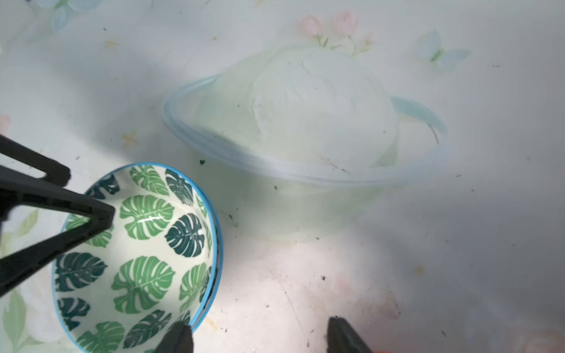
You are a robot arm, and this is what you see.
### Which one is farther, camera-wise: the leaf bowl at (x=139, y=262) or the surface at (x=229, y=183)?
The surface at (x=229, y=183), by depth.

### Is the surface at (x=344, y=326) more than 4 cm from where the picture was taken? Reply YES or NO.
YES

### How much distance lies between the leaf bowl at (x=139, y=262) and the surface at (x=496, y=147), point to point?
It's about 31.5 cm.

